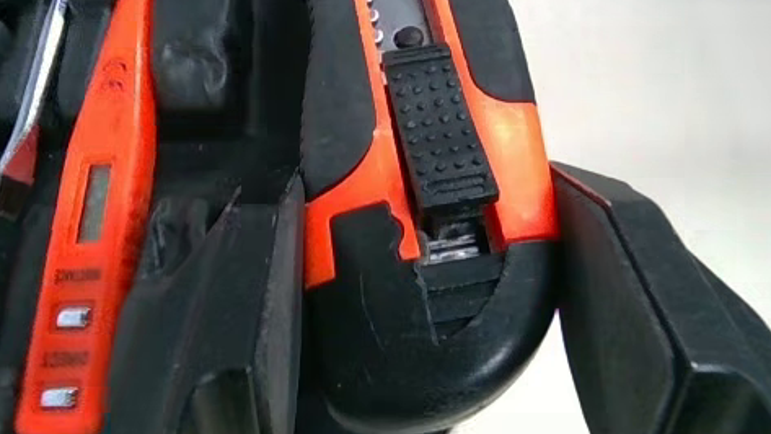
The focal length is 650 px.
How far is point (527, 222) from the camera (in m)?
0.092
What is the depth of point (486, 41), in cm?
10.8
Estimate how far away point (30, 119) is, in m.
0.142
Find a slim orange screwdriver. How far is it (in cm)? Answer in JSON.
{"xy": [108, 167], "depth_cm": 13.1}
